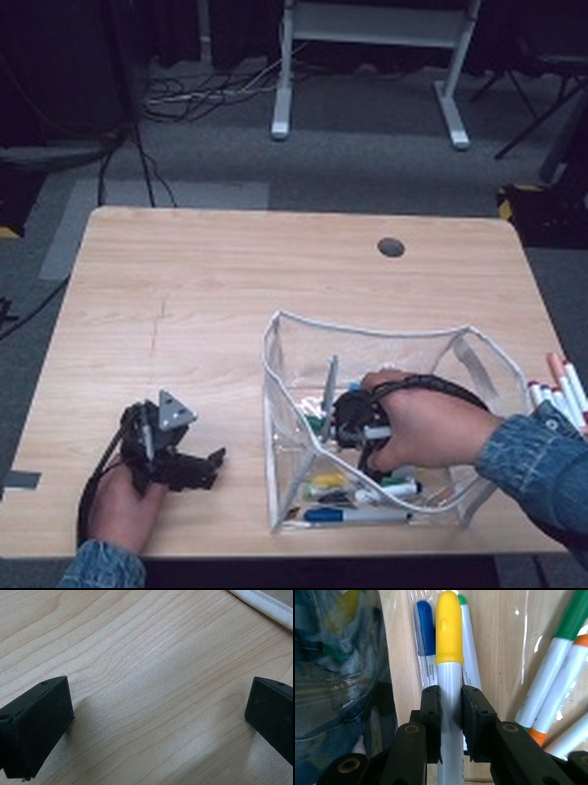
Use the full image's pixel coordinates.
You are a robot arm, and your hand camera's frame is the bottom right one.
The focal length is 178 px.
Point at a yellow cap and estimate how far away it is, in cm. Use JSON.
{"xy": [450, 635], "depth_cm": 10.9}
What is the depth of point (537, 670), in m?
0.162
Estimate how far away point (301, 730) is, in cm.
18.3
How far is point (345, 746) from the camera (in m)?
0.236
